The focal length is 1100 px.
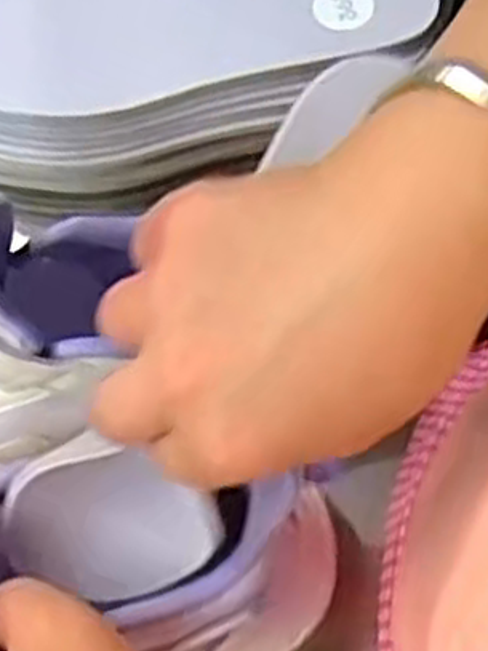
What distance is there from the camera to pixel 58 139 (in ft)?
1.547

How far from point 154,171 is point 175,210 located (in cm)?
24.5

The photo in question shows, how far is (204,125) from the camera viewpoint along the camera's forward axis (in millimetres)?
472

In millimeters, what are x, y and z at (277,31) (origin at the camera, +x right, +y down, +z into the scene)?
(15, -130, 476)

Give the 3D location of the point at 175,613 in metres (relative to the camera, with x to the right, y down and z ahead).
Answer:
(-0.022, 0.090, 0.364)

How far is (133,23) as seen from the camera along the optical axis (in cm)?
48.6

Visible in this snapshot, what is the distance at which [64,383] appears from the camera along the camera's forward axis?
39.0 centimetres

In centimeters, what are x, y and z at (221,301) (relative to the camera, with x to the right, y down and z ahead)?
(-0.5, -0.6, 25.8)

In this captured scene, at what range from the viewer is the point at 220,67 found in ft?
1.553

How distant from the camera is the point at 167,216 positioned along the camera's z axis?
27.0 centimetres

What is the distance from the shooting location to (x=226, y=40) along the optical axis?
0.475 meters

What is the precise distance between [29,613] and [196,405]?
0.099m

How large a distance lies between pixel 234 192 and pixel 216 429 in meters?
0.057

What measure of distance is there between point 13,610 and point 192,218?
0.135m

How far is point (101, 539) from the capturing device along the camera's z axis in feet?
1.237

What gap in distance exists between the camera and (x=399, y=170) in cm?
25.2
